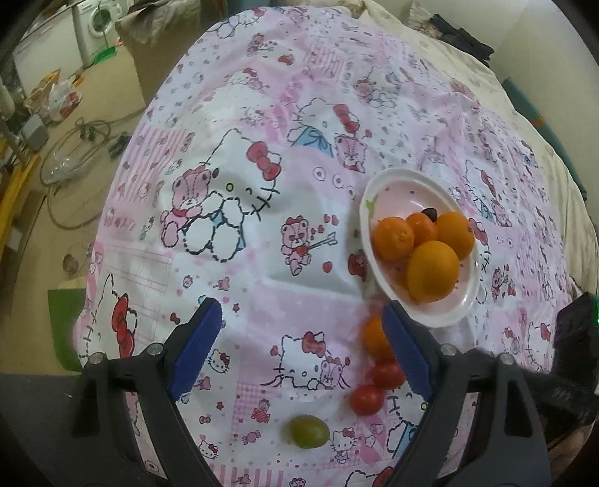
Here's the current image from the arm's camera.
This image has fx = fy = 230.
I want to know how far the white plate at (378, 270) is from the camera. -> Roughly 20.6 cm.
For this image, determine the depth of the single green grape at (309, 432). -> Looks like 13.2 cm.
Is pixel (416, 73) in excess of 30 cm from the lens? -> yes
depth check: pixel (120, 183) beyond pixel (231, 416)? -> yes
Assess if pixel (231, 377) is at a larger distance from the camera than pixel (139, 174). -> no
Where along the depth axis is pixel (360, 390), counting from the camera? -> It's roughly 16.6 cm from the lens.
Find the depth of pixel (347, 221). -> I'd say 22.4 cm.
